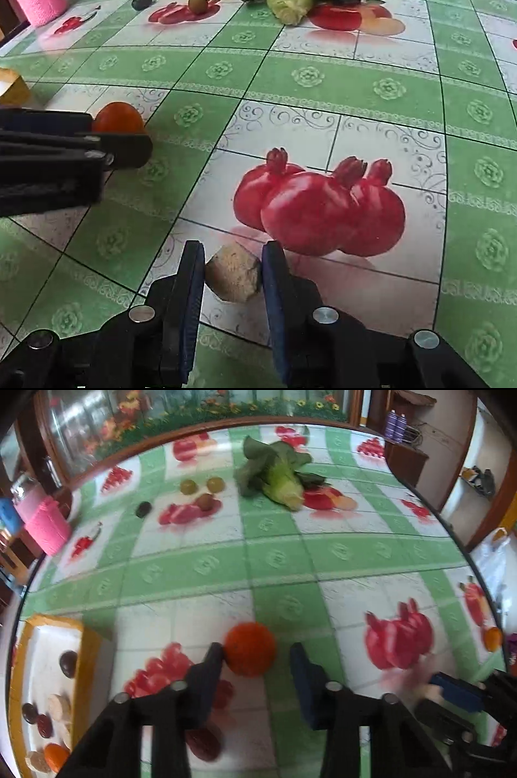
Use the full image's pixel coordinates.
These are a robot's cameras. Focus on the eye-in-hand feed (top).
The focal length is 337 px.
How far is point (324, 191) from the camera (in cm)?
16.7
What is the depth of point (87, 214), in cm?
18.9
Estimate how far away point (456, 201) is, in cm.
14.3
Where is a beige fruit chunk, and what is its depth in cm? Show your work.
Pixel: (233, 279)
Opposite edges: (213, 255), (256, 294)
Apparent span = √((256 - 213)² + (294 - 255)²) = 58 px
Real span ≈ 2.1 cm
Depth = focal length × real span / apparent span = 337 × 2.1 / 58 = 12.2 cm
